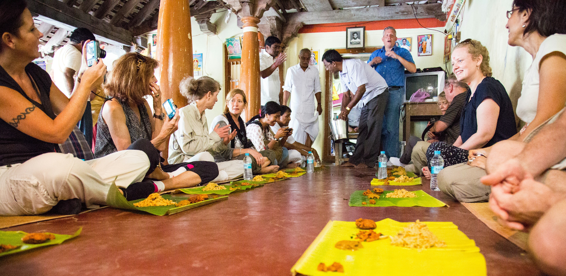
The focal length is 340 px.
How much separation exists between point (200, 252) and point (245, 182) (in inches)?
75.4

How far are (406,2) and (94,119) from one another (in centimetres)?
598

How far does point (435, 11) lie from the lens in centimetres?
651

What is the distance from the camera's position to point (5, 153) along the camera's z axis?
161cm

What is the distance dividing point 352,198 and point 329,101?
5.36 metres

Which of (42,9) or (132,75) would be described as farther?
(42,9)

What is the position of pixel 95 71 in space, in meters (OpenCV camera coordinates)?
(-1.01, -0.36, 1.82)

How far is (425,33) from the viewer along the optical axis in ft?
22.3

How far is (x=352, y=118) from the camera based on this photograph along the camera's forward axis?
580 centimetres

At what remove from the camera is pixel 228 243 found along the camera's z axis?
1.21 metres

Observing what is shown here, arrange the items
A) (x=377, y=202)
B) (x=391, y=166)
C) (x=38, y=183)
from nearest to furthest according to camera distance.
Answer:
1. (x=38, y=183)
2. (x=377, y=202)
3. (x=391, y=166)

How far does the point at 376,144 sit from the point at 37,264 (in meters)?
4.39

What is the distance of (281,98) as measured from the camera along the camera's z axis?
7.05 metres

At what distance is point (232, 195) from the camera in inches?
93.3

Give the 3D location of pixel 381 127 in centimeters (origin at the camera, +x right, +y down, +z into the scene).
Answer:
(145, -16, 495)

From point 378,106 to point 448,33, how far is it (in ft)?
8.56

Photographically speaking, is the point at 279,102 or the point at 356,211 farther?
the point at 279,102

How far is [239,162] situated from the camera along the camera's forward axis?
3406mm

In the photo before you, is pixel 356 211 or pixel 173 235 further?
pixel 356 211

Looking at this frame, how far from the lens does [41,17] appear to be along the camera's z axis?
5.77 metres

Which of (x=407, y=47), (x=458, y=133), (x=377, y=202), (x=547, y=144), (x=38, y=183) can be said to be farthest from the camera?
(x=407, y=47)

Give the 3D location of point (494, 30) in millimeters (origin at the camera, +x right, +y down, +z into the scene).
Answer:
(2038, -1035, 3262)

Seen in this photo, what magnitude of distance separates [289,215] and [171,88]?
247 centimetres
